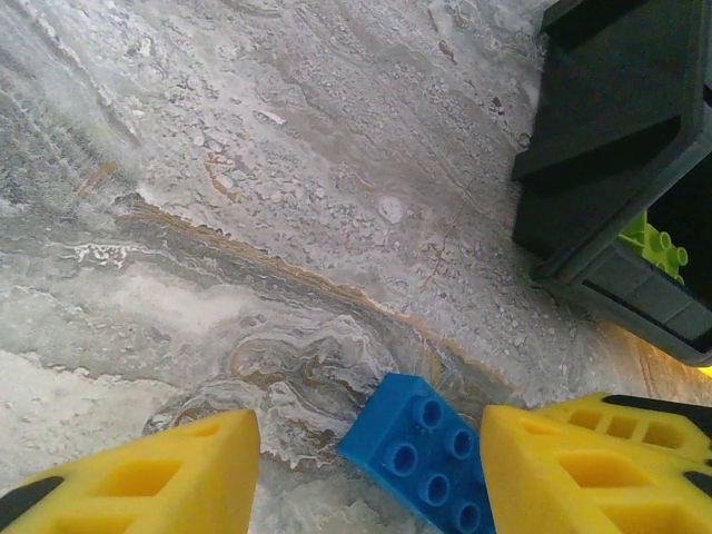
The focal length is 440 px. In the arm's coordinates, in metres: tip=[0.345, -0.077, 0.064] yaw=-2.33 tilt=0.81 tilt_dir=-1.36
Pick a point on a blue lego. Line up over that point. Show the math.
Blue lego: pixel (408, 439)
Going straight down, the gripper lands at: (284, 407)
Gap right in the image ≈ 0.033 m
Gap up in the image ≈ -0.009 m
Image right, in the arm's axes = (cos(yaw), sin(yaw)) = (cos(-2.33), sin(-2.33)) = (-0.688, -0.725)
Image up, in the arm's axes = (-sin(yaw), cos(yaw)) = (0.725, -0.688)
Move = gap right × image right + gap up × image up = 0.033 × (-0.688, -0.725) + (-0.009) × (0.725, -0.688) = (-0.029, -0.018) m
New position = tip + move = (0.345, -0.077) + (-0.029, -0.018) = (0.316, -0.095) m
Distance to move = √((-0.029)² + (-0.018)²) = 0.034 m
Lined up to begin with (within 0.02 m)? 0.034 ≥ 0.02, so no
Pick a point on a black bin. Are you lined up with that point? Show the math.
Black bin: pixel (621, 147)
Going straight down, the gripper lands at: (284, 407)
Gap right in the image ≈ 0.101 m
Gap up in the image ≈ 0.089 m
Image right, in the arm's axes = (cos(yaw), sin(yaw)) = (cos(-2.33), sin(-2.33)) = (-0.688, -0.725)
Image up, in the arm's axes = (-sin(yaw), cos(yaw)) = (0.725, -0.688)
Move = gap right × image right + gap up × image up = 0.101 × (-0.688, -0.725) + 0.089 × (0.725, -0.688) = (-0.005, -0.134) m
New position = tip + move = (0.345, -0.077) + (-0.005, -0.134) = (0.340, -0.211) m
Distance to move = √((-0.005)² + (-0.134)²) = 0.134 m
Lined up (within 0.02 m)? 0.134 ≥ 0.02, so no
